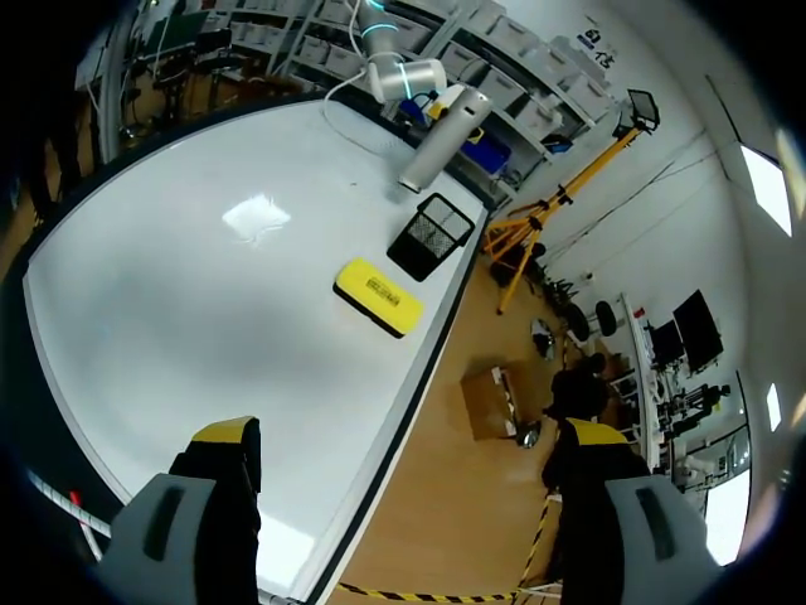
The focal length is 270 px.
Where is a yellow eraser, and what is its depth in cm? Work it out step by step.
Position in the image: (362, 284)
Edge pixels: (343, 270), (415, 326)
Apparent size = √((415 - 343)² + (326 - 270)²) = 91 px
Actual size ≈ 10.9 cm
Depth = focal length × actual size / apparent size = 270 × 10.9 / 91 = 32.3 cm
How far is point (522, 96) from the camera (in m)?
1.196
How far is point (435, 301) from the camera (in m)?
0.396
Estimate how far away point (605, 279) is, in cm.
229.1
